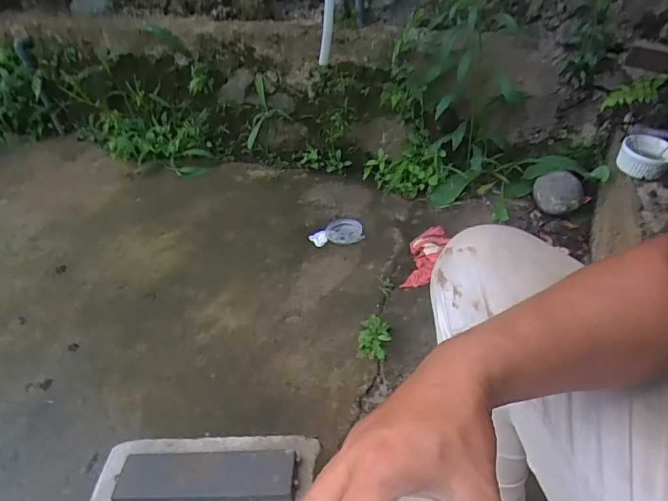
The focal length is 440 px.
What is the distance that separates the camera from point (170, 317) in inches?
36.91

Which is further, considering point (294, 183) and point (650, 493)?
point (294, 183)

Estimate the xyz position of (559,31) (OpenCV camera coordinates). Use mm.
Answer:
(512, -498, 973)

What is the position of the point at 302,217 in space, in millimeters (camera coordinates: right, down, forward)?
(-80, -88, 1161)

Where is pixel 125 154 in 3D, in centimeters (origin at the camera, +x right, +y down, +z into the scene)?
(-63.6, -29.5, 137.4)

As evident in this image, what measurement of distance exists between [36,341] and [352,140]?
2.932 ft

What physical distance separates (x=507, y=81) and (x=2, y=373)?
127.9 cm

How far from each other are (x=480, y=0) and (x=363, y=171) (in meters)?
0.497

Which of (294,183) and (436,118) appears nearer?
(436,118)

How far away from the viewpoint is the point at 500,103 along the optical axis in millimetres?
1051

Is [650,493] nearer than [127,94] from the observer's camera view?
Yes

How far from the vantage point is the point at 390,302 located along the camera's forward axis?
3.046 ft

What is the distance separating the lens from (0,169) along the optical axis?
143.9 centimetres

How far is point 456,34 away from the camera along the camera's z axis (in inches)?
37.47

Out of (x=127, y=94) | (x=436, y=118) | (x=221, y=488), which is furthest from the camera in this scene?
(x=127, y=94)

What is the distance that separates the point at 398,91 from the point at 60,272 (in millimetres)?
929

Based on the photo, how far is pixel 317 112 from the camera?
1239 mm

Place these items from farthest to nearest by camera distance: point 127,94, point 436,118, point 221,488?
1. point 127,94
2. point 436,118
3. point 221,488

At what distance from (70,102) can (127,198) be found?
1.765 feet

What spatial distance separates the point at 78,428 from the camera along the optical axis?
0.789m

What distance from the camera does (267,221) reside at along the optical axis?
3.825 feet

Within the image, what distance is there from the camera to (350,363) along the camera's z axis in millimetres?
838

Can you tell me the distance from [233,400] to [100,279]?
1.566 ft
